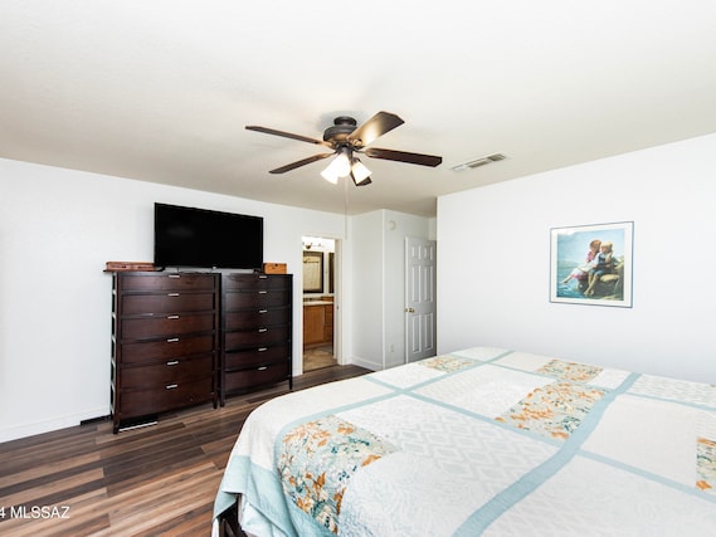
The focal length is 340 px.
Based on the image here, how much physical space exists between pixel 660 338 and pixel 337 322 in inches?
149

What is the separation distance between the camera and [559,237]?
120 inches

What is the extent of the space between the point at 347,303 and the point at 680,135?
13.4 feet

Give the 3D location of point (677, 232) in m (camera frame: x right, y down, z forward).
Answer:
(2.34, -0.27, 2.46)

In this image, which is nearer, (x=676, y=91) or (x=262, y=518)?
(x=262, y=518)

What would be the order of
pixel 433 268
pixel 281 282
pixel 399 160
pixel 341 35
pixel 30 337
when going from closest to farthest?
pixel 341 35 < pixel 399 160 < pixel 30 337 < pixel 281 282 < pixel 433 268

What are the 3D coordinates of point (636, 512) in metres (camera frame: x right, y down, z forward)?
(0.73, 0.64, 0.88)

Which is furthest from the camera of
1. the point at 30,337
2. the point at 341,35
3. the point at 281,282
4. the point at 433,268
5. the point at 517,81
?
the point at 433,268

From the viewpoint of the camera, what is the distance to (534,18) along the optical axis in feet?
4.24

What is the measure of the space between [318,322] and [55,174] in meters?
4.27

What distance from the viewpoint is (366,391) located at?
180 cm

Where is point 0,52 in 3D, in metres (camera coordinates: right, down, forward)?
(-1.55, -0.94, 1.50)

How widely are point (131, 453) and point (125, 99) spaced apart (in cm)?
251

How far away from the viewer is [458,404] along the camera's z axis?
5.36ft

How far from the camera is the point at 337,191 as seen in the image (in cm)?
383

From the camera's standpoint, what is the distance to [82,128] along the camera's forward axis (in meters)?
2.26

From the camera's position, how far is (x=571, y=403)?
1.63 m

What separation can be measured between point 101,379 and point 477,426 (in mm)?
3530

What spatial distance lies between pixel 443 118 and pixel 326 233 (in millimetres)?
3116

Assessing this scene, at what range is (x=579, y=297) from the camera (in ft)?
9.63

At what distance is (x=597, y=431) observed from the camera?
134 cm

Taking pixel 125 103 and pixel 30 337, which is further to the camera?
pixel 30 337

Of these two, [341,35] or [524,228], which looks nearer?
[341,35]
